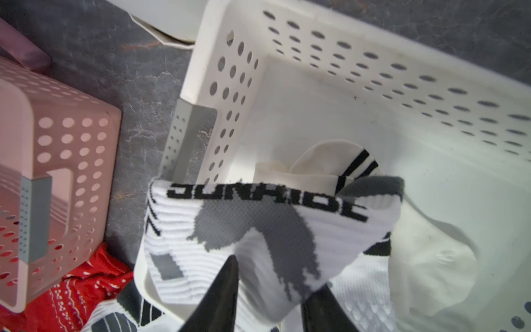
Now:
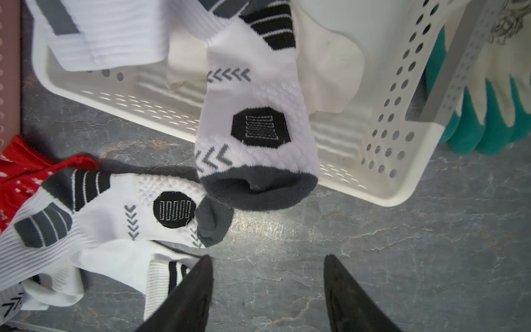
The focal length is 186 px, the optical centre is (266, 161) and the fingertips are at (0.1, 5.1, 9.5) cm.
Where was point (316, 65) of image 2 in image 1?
[410, 258]
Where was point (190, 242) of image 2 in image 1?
out of view
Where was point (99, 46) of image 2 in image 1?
[199, 285]
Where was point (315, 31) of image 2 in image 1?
[414, 219]
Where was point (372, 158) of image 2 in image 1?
out of view
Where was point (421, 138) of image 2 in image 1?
out of view
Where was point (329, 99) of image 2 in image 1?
[421, 301]
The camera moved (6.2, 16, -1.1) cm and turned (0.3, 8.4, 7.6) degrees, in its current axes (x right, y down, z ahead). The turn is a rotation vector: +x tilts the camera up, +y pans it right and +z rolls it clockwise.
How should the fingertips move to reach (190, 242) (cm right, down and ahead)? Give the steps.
Same point in image 1: out of view, so can't triangulate
Depth ≈ 23.7 cm
Right of the camera ≈ -9.8 cm
Down from the camera ≈ 9.6 cm
From the fingertips = (right, down, depth) − fingertips = (-9.8, 9.6, 23.7) − (0.1, 5.1, 9.5) = (-9.9, 4.5, 14.2) cm
Between the fingers? no
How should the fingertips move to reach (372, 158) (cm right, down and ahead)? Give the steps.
Same point in image 1: out of view, so can't triangulate
Depth ≈ 17.9 cm
Right of the camera = (x − centre x) × depth / focal length = (372 − 266) × 17.9 / 186 = 10.2 cm
Down from the camera = (y − centre y) × depth / focal length = (158 − 161) × 17.9 / 186 = -0.3 cm
From the fingertips = (right, down, depth) − fingertips = (10.2, -0.3, 17.9) − (0.1, 5.1, 9.5) = (10.1, -5.4, 8.4) cm
Between the fingers? no
